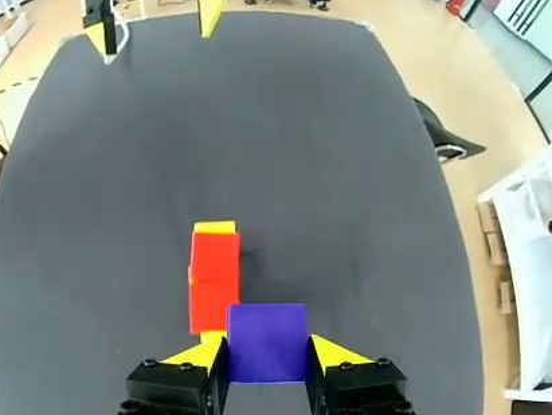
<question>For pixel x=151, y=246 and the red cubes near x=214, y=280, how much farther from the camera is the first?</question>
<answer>about 12.1 centimetres</answer>
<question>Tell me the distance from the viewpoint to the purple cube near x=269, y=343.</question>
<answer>about 11.3 centimetres</answer>
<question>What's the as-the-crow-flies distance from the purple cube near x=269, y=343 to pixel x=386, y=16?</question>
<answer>about 299.1 centimetres</answer>
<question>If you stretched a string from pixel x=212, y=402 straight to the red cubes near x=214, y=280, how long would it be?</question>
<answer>about 8.0 centimetres</answer>
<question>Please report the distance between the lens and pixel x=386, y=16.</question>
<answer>about 214.1 centimetres</answer>
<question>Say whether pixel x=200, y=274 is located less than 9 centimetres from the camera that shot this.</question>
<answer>nope</answer>
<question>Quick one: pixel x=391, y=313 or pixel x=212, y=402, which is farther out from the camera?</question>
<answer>pixel x=391, y=313</answer>
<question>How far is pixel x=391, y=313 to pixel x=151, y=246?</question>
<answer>about 26.9 centimetres</answer>
